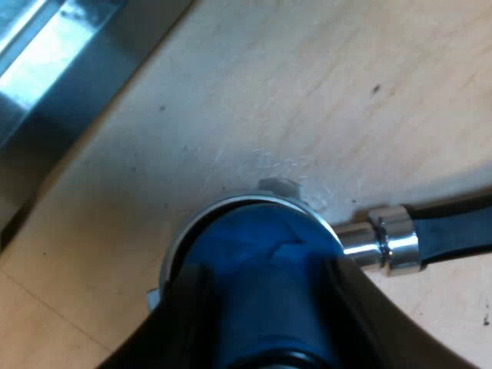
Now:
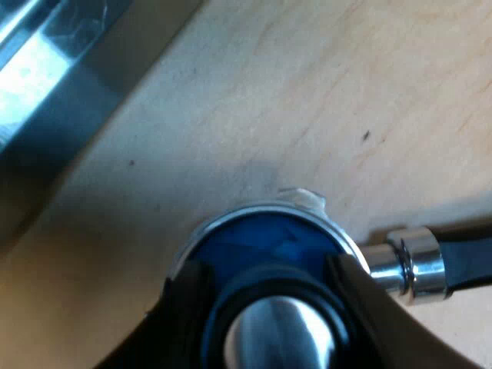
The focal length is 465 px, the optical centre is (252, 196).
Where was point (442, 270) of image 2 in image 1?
[416, 245]
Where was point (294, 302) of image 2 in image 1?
moved
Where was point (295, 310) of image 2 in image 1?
moved
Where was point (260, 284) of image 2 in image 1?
on the gripper
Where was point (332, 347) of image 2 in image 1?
moved
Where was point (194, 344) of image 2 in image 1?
on the gripper
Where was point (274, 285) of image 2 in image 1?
on the gripper
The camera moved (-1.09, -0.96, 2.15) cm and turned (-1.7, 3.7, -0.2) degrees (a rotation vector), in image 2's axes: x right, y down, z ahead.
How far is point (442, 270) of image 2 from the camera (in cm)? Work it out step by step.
In image 1: (416, 245)
Lens distortion: small
With the camera's turn undone = (416, 245) rotated by (1.7, -3.7, 0.2) degrees = (382, 231)
Disparity in x = 382 − 442 = -60 px
Pixels from centre = 382 − 252 = 130 px
Depth = (focal length × move right − pixels from centre × move ahead) / disparity = (465 × (-1.09) − 130 × 2.15) / (-60) = (-506.85 − 279.5) / (-60) = -786.35 / (-60) = 13.1 cm
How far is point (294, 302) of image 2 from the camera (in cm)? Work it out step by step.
In image 1: it moved, so can't triangulate
Estimated depth ≈ 8.3 cm
